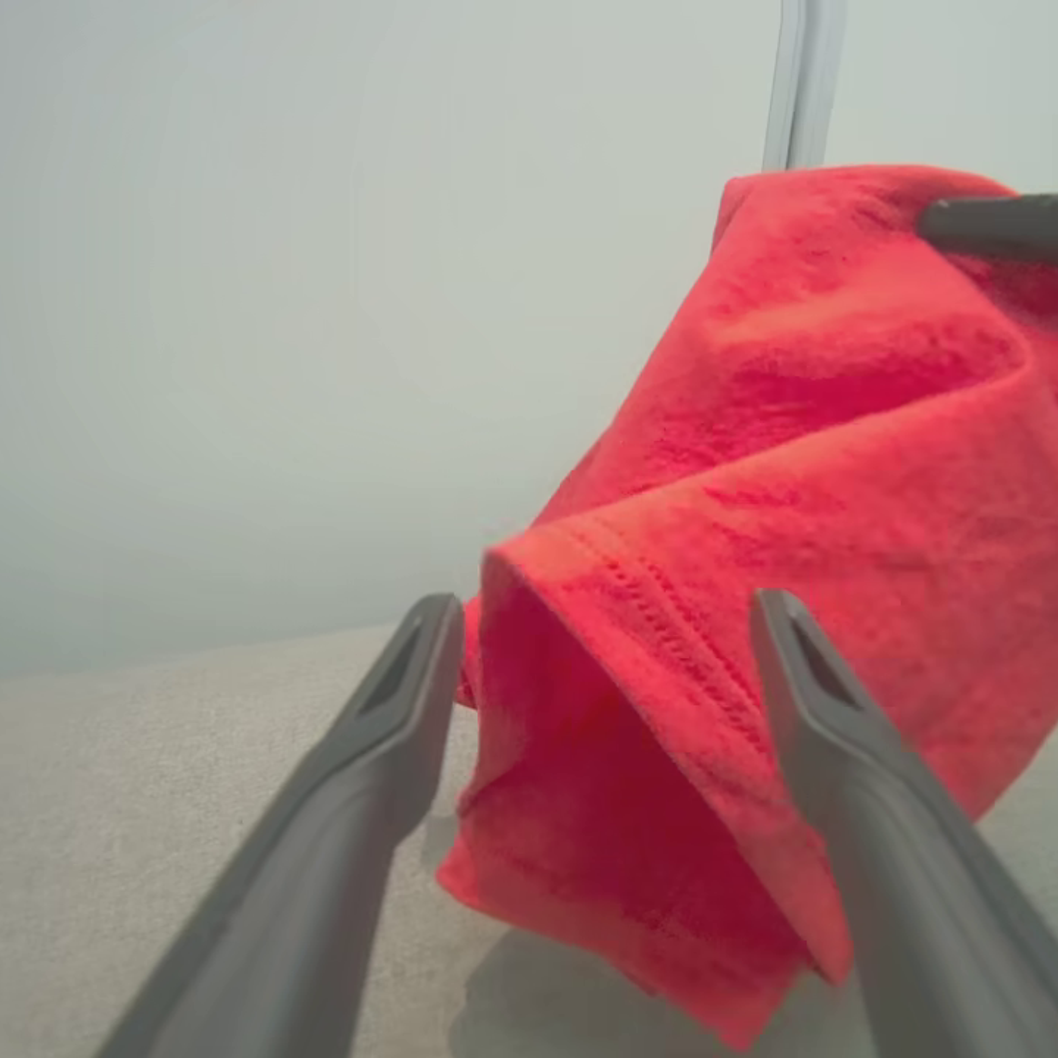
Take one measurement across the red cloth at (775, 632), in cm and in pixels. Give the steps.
Actual size ≈ 19.8 cm
Edges: (573, 943), (1016, 264)
Size in the image = sqrt((1016 - 573)^2 + (943 - 264)^2) = 811 px
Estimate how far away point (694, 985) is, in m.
0.16
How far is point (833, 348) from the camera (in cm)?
16.3
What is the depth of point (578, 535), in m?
0.13
